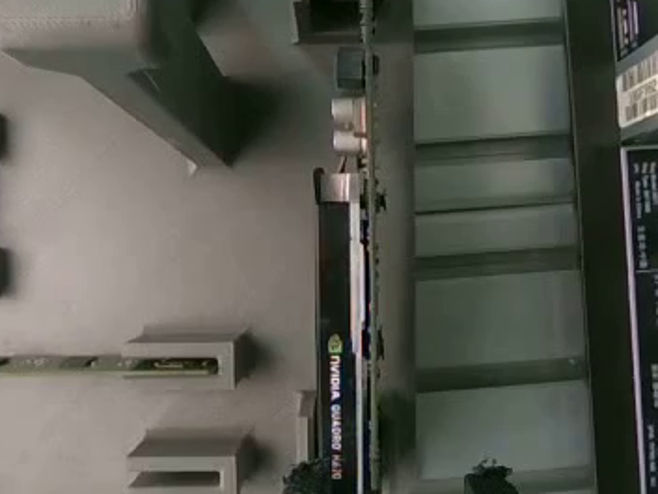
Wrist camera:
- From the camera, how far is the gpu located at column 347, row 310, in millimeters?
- About 179 millimeters.
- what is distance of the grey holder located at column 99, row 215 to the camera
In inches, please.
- About 10.1 inches.
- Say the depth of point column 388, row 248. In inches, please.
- About 10.0 inches.
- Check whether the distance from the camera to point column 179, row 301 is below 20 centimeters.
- No.
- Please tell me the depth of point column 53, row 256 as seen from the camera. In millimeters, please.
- About 256 millimeters.
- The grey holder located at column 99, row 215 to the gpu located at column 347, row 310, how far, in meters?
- About 0.116 meters.
